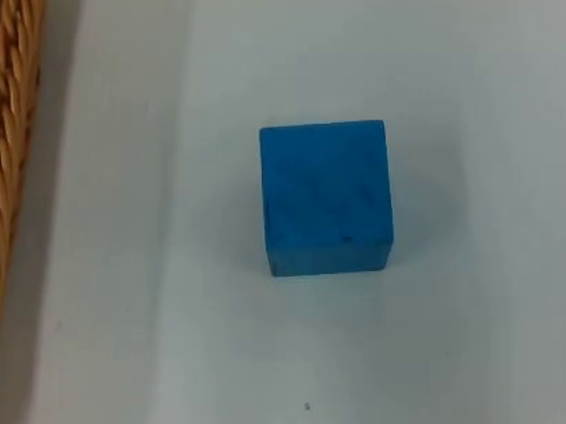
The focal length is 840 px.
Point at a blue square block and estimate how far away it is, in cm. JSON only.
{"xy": [322, 171], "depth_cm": 32.1}
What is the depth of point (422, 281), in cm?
36.4
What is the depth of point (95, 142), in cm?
38.3
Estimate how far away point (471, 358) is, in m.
0.356
